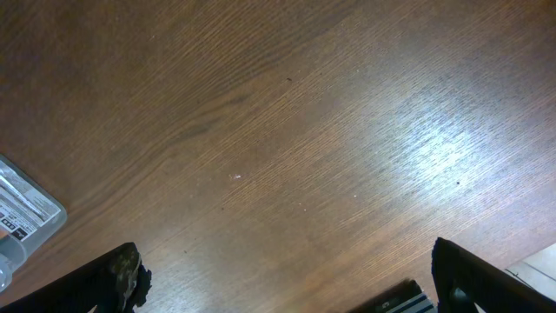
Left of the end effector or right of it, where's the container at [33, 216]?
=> left
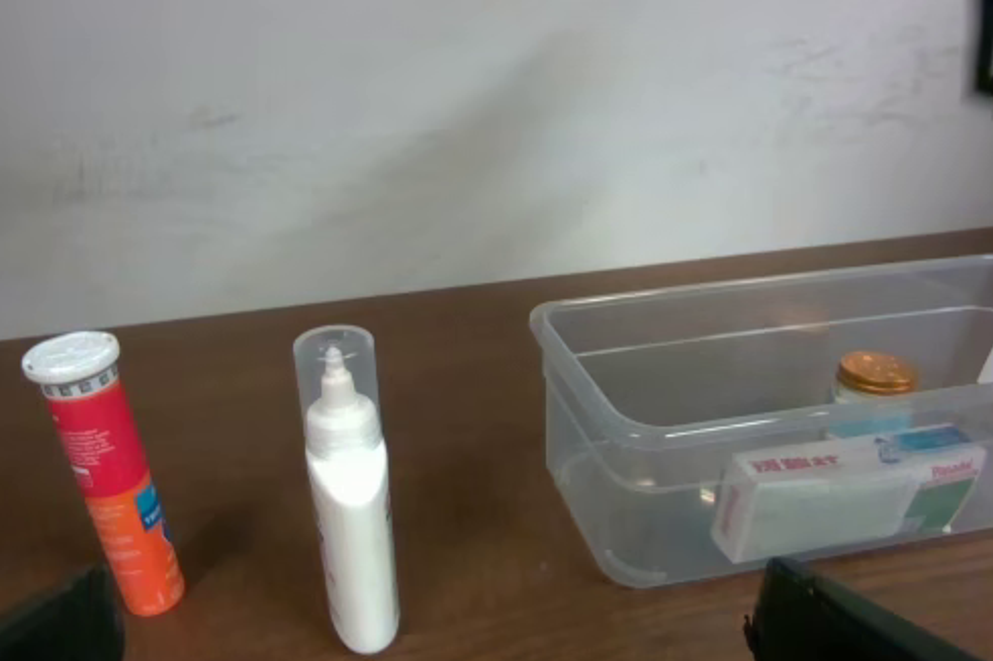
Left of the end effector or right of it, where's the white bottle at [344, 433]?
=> left
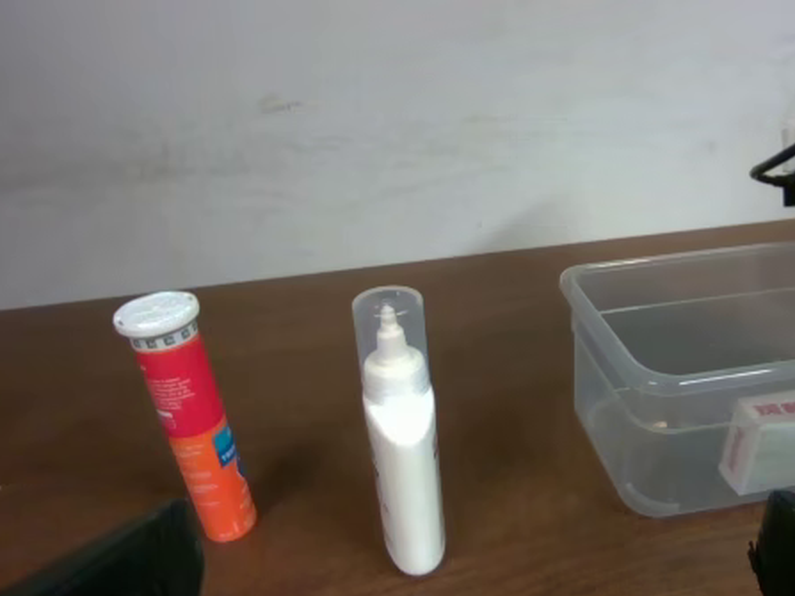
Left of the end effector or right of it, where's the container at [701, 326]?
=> right
